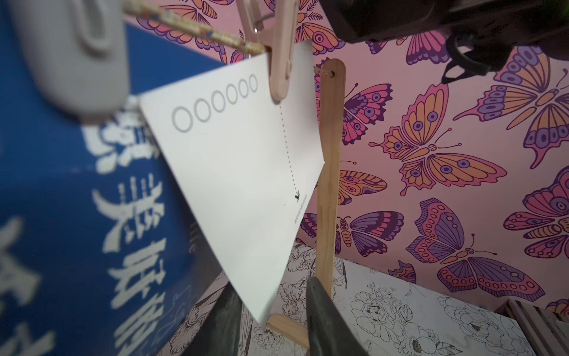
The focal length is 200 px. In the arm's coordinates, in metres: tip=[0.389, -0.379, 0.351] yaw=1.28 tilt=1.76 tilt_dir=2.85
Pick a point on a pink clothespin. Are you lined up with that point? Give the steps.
Pink clothespin: at (277, 37)
Where the gripper would land if lowered straight down: (275, 293)
Gap right in the image ≈ 0.003 m
Gap up in the image ≈ 0.026 m
Image right, in the arm's axes = (cos(yaw), sin(yaw)) = (cos(1.28), sin(1.28)) = (0.287, 0.958)
Image up, in the arm's axes = (-sin(yaw), cos(yaw)) = (-0.958, 0.287)
Move = gap right · image right + gap up · image up = 0.003 · (0.287, 0.958) + 0.026 · (-0.958, 0.287) = (-0.024, 0.010) m
Goal = tip + move = (0.389, -0.379) + (-0.024, 0.010) = (0.365, -0.369) m
Length of the move = √((-0.024)² + 0.010²) = 0.026 m
Lined up (within 0.02 m)? 0.026 ≥ 0.02, so no
